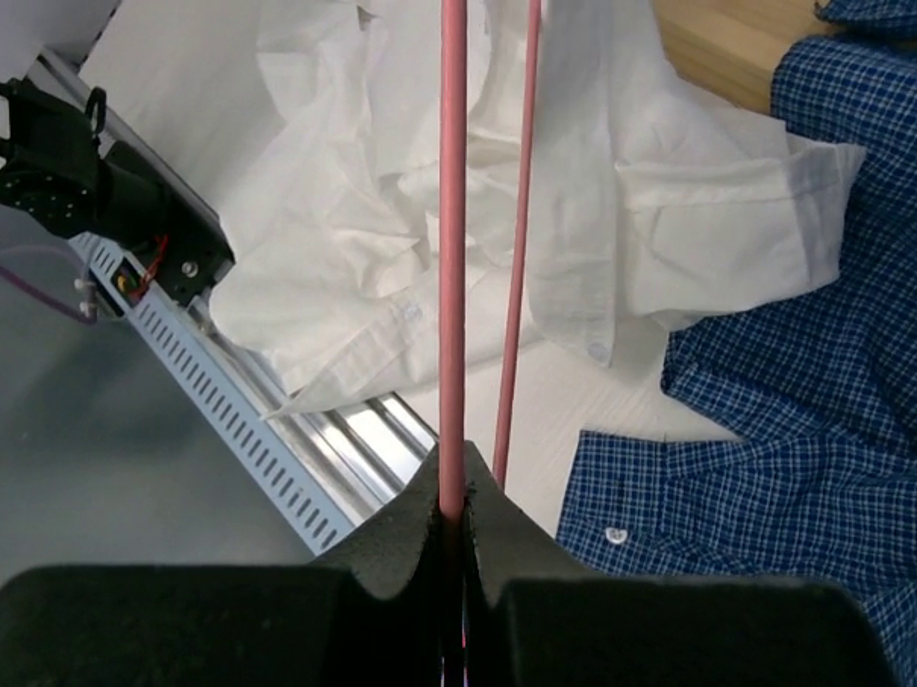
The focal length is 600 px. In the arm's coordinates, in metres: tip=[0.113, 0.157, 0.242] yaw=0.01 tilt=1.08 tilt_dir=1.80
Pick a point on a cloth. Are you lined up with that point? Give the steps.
Cloth: pixel (834, 378)
Spot straight below the gripper: (603, 459)
Error right in the image ≈ 0.125 m
Error up in the image ≈ 0.043 m
Image right, in the arm's axes = (cos(yaw), sin(yaw)) = (cos(0.01), sin(0.01)) = (1.000, 0.010)
Image up, in the arm's axes = (-sin(yaw), cos(yaw)) = (-0.010, 1.000)
Move = error right × image right + error up × image up = 0.125 × (1.000, 0.010) + 0.043 × (-0.010, 1.000) = (0.125, 0.044) m
New position = tip + move = (0.113, 0.157) + (0.125, 0.044) = (0.238, 0.201) m
Length of the move = √(0.125² + 0.044²) = 0.133 m
Lined up (within 0.02 m)? 0.133 ≥ 0.02, so no
